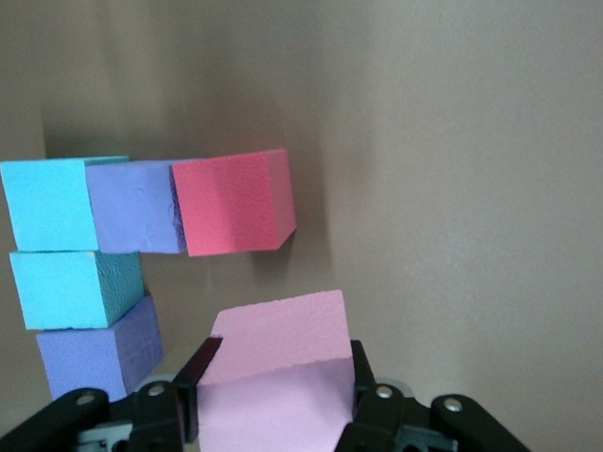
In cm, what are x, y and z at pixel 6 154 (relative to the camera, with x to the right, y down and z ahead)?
(-24.8, -6.0, 31.2)

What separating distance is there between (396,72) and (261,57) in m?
0.093

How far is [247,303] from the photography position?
301 millimetres

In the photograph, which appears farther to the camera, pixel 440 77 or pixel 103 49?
pixel 103 49

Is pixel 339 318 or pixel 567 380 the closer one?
pixel 339 318

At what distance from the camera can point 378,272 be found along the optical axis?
0.902ft

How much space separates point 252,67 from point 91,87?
0.427ft

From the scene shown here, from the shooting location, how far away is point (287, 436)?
12.7 centimetres

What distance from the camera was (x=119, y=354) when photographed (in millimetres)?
260

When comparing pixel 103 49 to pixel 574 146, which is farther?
pixel 103 49

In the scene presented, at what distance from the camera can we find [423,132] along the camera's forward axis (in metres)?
0.249

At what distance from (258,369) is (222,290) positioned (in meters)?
0.183

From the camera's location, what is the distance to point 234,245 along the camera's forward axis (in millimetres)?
228

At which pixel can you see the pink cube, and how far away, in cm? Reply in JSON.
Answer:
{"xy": [280, 364], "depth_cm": 12.6}

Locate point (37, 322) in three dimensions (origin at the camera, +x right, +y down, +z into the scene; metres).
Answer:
(-0.192, 0.071, 0.269)

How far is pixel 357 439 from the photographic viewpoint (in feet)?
0.281

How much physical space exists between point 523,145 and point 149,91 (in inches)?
10.50

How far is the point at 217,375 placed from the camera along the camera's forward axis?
0.421 ft
